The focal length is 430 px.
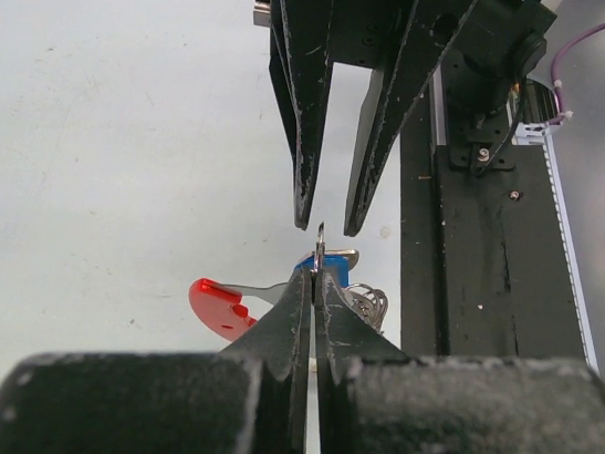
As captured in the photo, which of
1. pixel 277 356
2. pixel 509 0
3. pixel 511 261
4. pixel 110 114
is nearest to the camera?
pixel 277 356

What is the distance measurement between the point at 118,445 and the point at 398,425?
20 millimetres

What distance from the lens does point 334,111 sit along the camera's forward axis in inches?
20.34

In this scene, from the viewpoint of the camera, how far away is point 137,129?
518 millimetres

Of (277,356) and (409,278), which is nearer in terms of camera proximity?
(277,356)

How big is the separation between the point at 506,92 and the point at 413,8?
39.1 centimetres

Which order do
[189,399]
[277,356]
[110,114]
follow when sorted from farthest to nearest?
[110,114] > [277,356] > [189,399]

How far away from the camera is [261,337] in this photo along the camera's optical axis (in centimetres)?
8.9

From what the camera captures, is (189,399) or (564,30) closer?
(189,399)

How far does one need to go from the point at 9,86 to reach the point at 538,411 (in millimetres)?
688

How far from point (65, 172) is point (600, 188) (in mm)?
585

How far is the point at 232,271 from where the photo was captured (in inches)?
16.76

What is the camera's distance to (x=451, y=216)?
0.438 m

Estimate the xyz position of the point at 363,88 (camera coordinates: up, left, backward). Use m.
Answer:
(0.172, -0.076, -0.533)

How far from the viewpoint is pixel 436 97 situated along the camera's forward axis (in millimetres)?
515

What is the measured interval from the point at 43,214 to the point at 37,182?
0.047m

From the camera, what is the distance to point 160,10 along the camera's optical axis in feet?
2.040

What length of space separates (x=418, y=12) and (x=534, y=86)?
47.5 centimetres

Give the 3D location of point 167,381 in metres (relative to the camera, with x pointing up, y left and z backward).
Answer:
(-0.012, 0.011, -0.034)

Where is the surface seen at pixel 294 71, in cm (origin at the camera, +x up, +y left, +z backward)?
(5.1, 0.2, -14.1)

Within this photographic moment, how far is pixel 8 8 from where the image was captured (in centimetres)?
64.0

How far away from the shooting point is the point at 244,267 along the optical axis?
16.81 inches

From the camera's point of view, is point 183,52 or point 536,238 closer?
point 536,238
